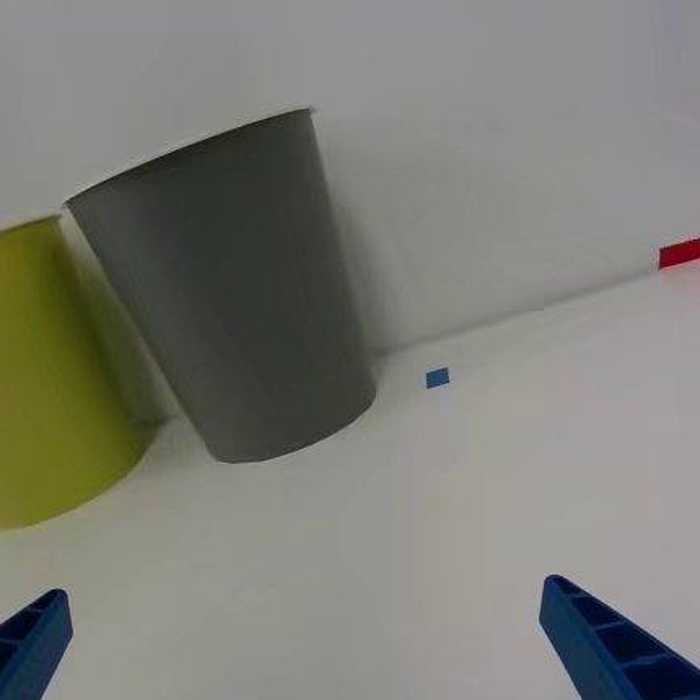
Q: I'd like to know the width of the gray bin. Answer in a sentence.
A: The span of the gray bin from edge to edge is 0.159 metres.
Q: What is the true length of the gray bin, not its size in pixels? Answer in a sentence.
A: The longest side of the gray bin is approximately 0.228 metres.
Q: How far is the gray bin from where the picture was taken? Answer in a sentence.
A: Looking through the camera, the gray bin is about 0.437 metres away.
